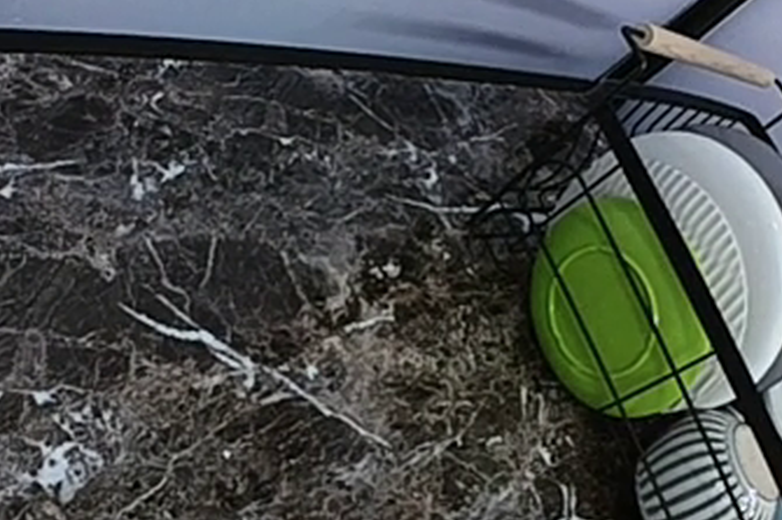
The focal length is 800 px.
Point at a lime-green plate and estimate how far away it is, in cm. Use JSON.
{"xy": [624, 381], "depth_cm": 50.4}
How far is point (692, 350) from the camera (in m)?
0.47
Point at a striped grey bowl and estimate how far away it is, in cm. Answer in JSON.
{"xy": [703, 469], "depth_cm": 47.2}
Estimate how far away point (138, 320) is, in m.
0.39
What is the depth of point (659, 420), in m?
0.57
